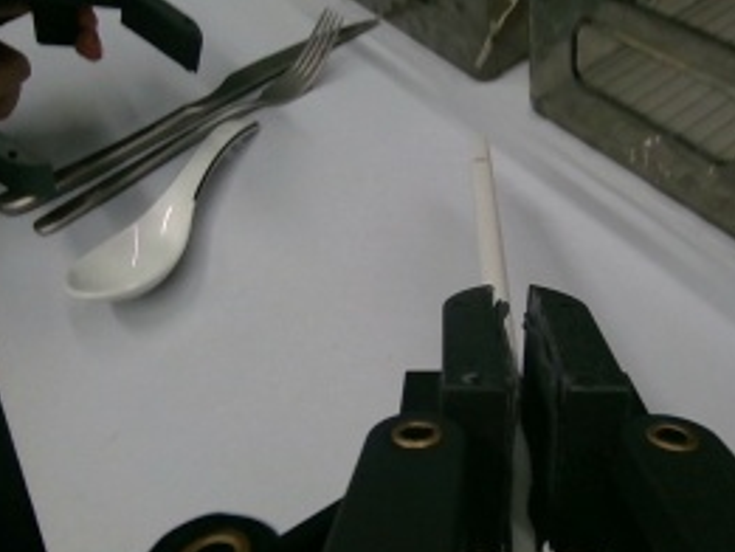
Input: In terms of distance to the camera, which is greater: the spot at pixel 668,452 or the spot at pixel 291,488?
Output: spot at pixel 291,488
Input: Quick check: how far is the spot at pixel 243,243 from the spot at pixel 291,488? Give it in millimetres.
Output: 121
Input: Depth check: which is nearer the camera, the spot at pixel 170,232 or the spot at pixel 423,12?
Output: spot at pixel 170,232
